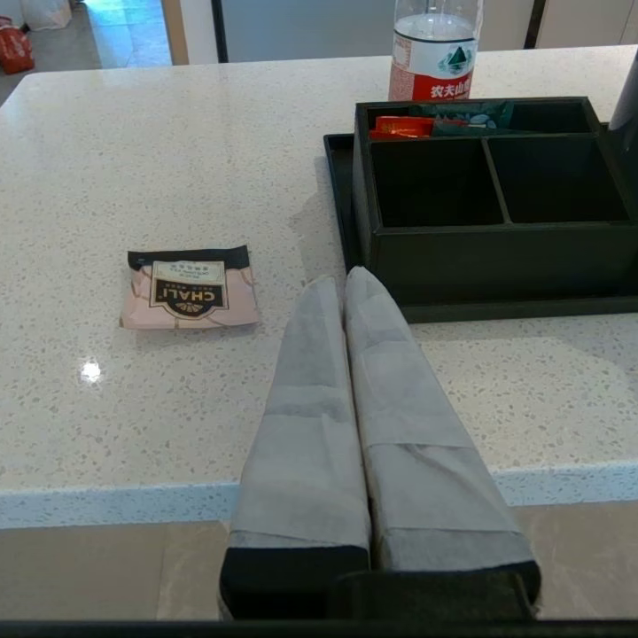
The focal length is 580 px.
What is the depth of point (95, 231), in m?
0.47
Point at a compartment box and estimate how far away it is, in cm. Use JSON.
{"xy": [501, 220], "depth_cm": 34.7}
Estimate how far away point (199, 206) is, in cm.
48.8
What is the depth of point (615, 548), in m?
1.12
